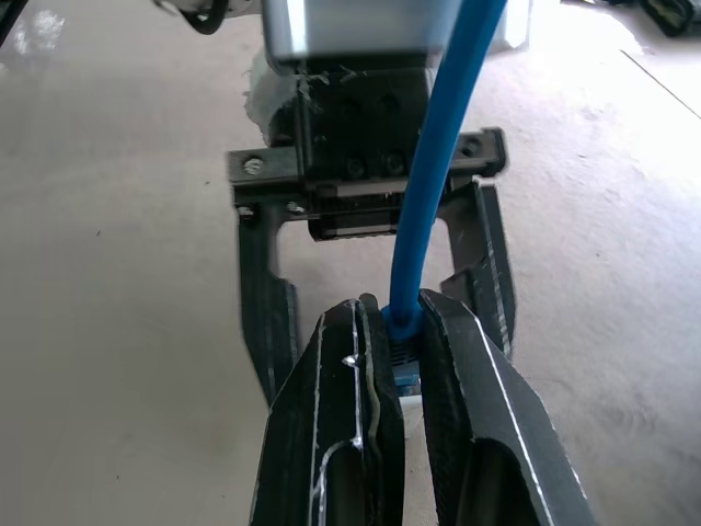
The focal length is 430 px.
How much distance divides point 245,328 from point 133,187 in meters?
0.120

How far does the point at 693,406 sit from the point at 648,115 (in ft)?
0.575

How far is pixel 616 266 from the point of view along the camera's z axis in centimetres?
17.9

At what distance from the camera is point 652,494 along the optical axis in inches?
5.00

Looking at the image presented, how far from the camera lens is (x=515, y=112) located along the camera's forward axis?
244 mm

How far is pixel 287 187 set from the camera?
0.115 m

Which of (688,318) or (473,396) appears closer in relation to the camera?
(473,396)

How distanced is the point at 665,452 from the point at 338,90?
0.148 m

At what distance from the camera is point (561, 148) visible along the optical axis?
225 millimetres

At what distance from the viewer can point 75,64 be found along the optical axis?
10.07 inches

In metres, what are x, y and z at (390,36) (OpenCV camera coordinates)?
(0.010, -0.048, 0.090)

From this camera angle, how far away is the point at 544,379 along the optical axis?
0.148 metres

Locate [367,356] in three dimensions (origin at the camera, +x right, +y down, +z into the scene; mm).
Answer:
(4, 15, 70)

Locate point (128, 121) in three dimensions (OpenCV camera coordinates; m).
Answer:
(-0.114, -0.075, 0.225)

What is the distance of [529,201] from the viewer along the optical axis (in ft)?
0.660

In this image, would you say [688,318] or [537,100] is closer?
[688,318]

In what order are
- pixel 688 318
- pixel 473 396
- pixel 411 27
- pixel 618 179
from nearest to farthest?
pixel 473 396
pixel 411 27
pixel 688 318
pixel 618 179

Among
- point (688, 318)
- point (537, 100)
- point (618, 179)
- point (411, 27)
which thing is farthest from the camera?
point (537, 100)

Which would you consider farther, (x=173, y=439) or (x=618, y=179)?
(x=618, y=179)

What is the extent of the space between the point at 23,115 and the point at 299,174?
0.203 meters

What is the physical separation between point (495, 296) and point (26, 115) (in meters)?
0.252

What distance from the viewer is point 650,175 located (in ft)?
0.700

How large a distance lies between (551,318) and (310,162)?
4.47 inches
